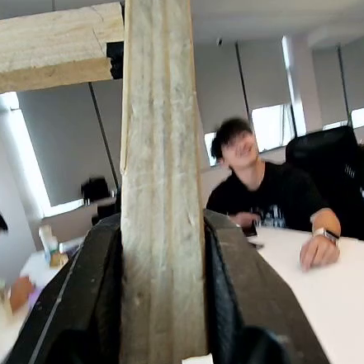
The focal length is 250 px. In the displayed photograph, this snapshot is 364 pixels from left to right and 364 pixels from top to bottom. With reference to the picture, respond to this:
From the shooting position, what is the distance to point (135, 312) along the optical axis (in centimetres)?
6.4

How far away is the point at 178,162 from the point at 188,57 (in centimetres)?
3.9

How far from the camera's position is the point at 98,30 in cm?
10.6

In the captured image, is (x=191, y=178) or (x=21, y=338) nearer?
(x=21, y=338)

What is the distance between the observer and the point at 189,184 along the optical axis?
0.075 meters

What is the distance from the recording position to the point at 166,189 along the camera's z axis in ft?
0.246

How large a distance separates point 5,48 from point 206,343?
0.439 ft

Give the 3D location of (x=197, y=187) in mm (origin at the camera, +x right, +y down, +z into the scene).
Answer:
(5, 2, 75)

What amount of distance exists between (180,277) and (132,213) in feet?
0.074

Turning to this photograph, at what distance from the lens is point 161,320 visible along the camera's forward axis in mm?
64

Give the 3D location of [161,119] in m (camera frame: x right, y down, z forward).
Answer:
(-0.007, -0.020, 0.082)

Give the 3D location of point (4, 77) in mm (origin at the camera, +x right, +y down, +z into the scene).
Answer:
(-76, -44, 104)

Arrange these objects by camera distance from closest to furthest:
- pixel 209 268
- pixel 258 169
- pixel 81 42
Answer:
pixel 209 268
pixel 81 42
pixel 258 169

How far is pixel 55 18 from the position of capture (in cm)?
10.9

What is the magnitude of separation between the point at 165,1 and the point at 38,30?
5.6 cm

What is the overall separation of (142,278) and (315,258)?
0.761 m

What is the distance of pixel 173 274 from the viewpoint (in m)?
0.067

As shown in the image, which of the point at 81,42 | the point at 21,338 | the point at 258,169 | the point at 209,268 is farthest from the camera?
the point at 258,169

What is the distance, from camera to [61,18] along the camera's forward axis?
0.357 ft

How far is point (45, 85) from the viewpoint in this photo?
0.111 metres

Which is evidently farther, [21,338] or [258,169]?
[258,169]
